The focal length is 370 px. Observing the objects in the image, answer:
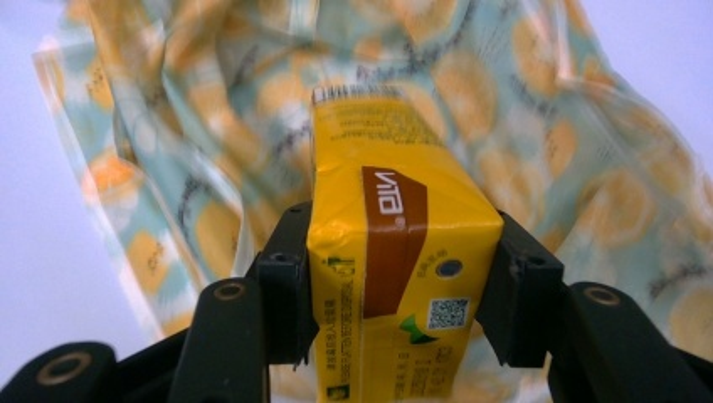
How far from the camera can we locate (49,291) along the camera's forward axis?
175mm

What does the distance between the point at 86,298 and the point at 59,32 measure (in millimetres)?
130

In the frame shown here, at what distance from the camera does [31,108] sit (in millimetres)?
191

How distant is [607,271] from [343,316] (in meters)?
0.141

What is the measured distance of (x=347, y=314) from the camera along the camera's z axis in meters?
0.086

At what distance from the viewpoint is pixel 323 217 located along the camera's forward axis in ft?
0.261

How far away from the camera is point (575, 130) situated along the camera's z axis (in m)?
0.189

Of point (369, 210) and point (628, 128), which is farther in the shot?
point (628, 128)

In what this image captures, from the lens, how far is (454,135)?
0.647 feet

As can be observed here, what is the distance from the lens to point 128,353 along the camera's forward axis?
0.562ft

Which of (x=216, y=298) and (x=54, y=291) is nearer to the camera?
(x=216, y=298)

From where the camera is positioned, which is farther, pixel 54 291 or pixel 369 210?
pixel 54 291

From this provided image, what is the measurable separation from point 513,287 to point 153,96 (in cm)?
15.2

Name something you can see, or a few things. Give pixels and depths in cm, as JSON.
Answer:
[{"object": "patterned bag", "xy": [589, 126], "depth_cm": 18.8}]

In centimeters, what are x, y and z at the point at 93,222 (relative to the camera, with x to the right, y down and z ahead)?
(-13.0, 1.0, 18.0)

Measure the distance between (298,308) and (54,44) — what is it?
0.195 metres

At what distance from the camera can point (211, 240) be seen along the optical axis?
0.134m

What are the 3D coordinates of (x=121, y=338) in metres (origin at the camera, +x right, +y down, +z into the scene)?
(-0.111, 0.065, 0.173)
